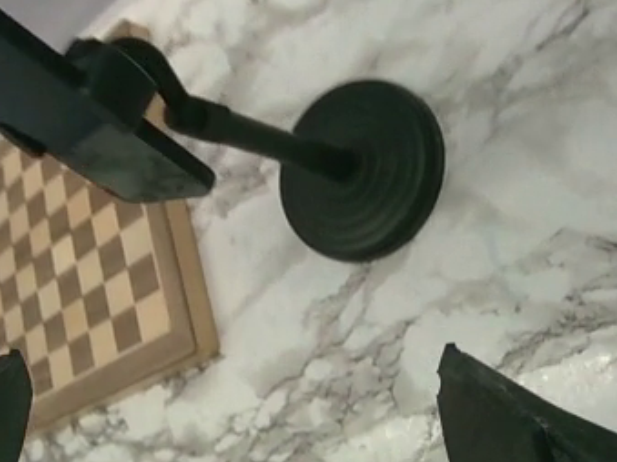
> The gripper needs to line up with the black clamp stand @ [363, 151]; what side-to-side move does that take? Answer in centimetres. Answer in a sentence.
The left/right gap between the gripper fingers and the black clamp stand @ [363, 151] measures 6.8 cm right.
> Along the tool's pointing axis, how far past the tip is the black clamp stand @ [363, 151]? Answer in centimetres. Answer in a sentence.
In the gripper's forward direction, the gap from the tips to the black clamp stand @ [363, 151] measures 24.8 cm.
